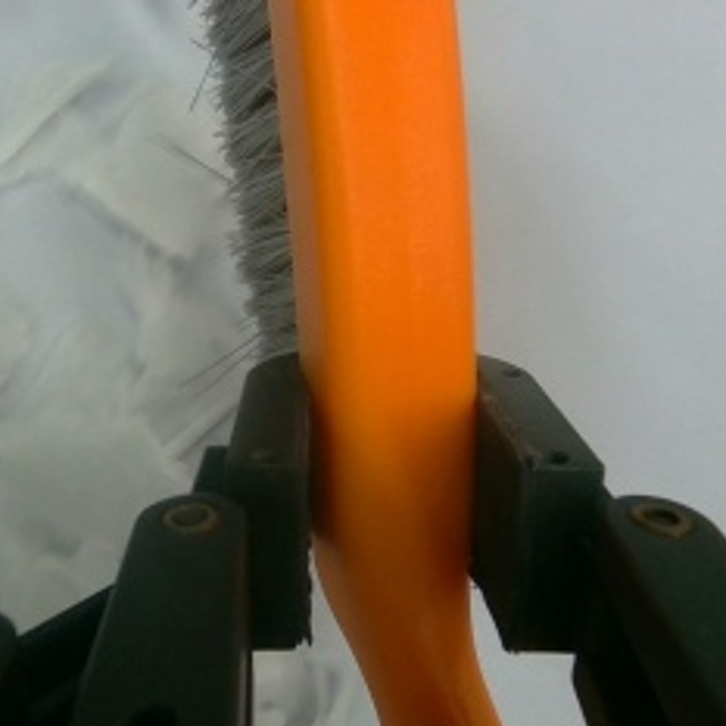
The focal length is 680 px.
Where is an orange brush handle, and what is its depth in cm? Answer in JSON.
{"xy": [366, 70], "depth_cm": 8.1}
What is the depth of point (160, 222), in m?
0.197
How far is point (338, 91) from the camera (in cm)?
8.2
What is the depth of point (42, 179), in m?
0.194
